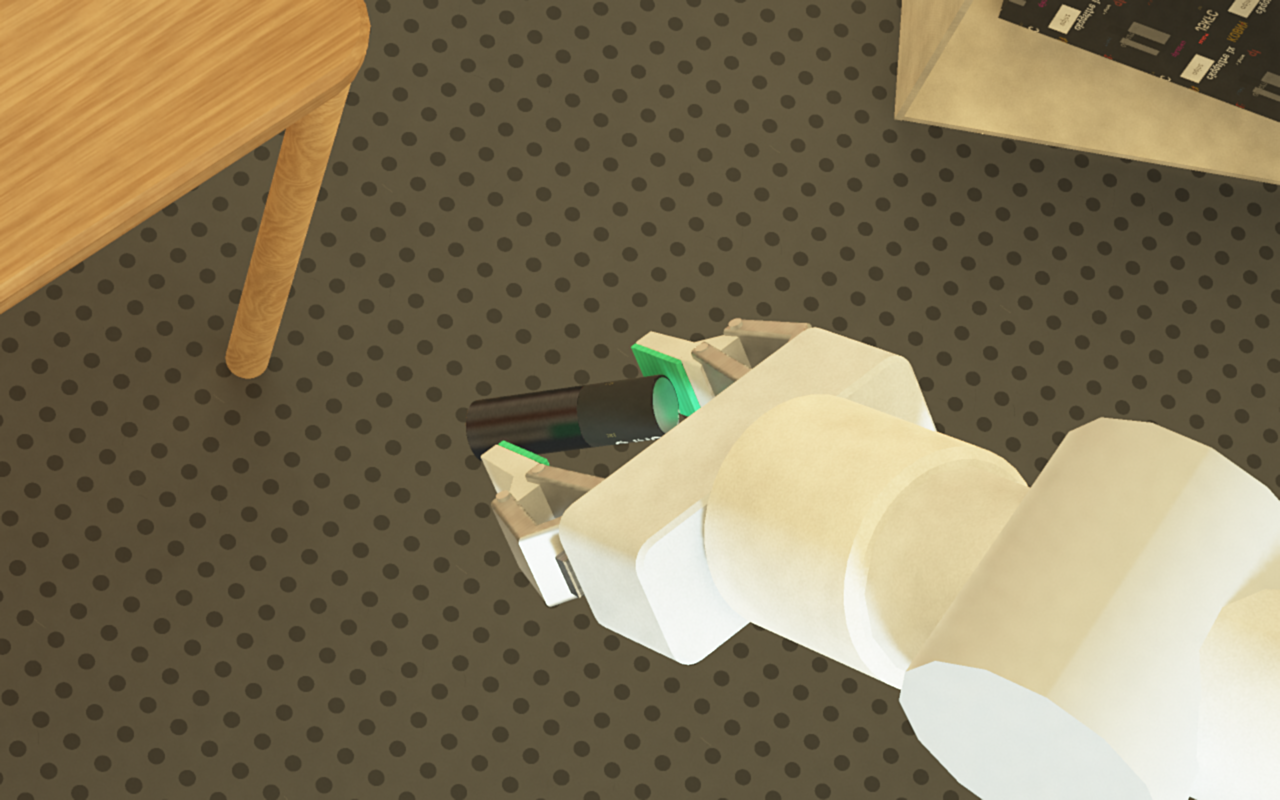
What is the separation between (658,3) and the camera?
2.683m

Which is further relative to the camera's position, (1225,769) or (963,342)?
(963,342)

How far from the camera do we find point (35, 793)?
2388 millimetres

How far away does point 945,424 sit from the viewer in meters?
2.607

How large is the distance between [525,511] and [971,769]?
0.200m

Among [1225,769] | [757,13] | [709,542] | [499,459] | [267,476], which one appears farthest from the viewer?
[757,13]

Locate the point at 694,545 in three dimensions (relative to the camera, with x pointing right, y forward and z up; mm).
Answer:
(16, 1172, -44)

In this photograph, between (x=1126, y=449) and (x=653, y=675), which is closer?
(x=1126, y=449)

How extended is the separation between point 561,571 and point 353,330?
4.434 ft

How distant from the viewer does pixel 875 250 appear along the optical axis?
2.645 meters

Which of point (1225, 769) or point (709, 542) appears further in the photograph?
point (709, 542)

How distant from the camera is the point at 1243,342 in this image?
2.676 metres

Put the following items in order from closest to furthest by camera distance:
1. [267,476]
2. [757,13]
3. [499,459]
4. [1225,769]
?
[1225,769], [499,459], [267,476], [757,13]

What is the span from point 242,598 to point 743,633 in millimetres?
326

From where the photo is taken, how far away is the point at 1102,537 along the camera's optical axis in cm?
105.0

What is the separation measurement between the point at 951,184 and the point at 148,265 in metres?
0.558

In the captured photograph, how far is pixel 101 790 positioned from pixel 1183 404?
2.576 feet

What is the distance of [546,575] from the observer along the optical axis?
3.992 feet

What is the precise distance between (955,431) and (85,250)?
0.763m

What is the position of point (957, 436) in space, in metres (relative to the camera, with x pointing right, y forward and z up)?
(0.213, 2.605, -0.025)

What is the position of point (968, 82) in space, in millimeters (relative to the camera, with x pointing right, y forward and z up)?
(229, 2703, 221)

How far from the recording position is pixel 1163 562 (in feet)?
3.428

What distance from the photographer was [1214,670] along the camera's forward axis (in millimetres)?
1041
